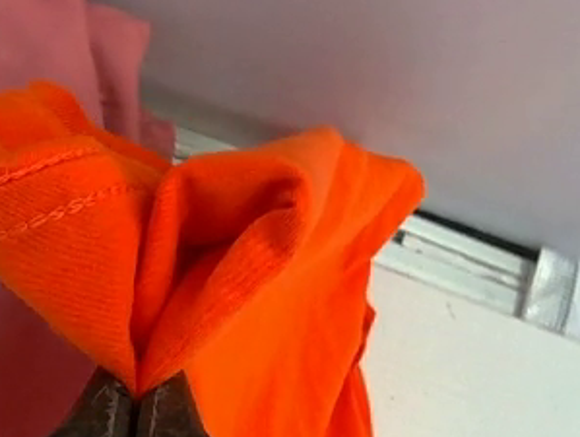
i need the depth for the surface at (x=127, y=321)
Report lengths in cm. Leave out the unit.
12.4

From the camera, how far is the surface at (x=532, y=292)? Report lengths in cm. Leave out the unit.
41.4

Compare the depth of the surface at (x=18, y=249) and the surface at (x=92, y=0); which is closer to the camera?
surface at (x=18, y=249)

Need the farther of the surface at (x=78, y=286) and the surface at (x=470, y=177) from the camera.
surface at (x=470, y=177)

Please tell me the depth of the surface at (x=447, y=255) as seen from the camera. Report lengths in cm. Leave out the unit.
40.8

Distance, the surface at (x=127, y=321) to the surface at (x=447, y=255)? Report lengths in cm. Leave out the unit.
30.3

